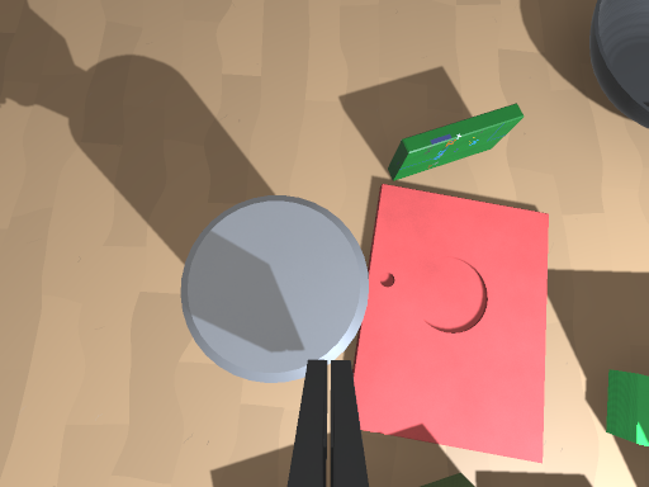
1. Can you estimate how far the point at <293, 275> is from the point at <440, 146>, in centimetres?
15.0cm.
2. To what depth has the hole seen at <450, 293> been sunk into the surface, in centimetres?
0.3cm.
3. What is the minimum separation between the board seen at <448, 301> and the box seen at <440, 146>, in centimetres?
0.6cm.
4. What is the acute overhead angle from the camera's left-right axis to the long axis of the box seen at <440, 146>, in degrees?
20°.
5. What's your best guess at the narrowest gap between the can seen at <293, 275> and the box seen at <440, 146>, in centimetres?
8.0cm.
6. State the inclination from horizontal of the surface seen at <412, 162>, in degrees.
90°.
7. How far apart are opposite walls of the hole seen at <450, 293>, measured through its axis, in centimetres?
5.3cm.
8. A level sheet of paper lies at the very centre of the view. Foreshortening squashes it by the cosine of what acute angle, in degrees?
13°.
